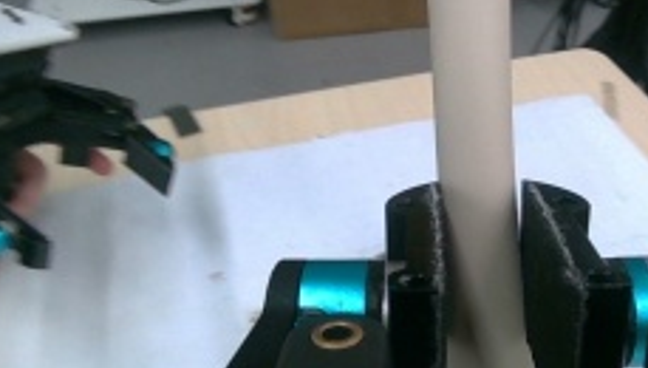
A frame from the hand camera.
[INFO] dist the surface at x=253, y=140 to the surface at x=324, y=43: 1.414 m
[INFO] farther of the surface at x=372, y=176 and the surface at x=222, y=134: The surface at x=222, y=134
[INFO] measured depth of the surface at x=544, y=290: 0.086 m
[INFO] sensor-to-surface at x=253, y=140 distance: 0.572 m
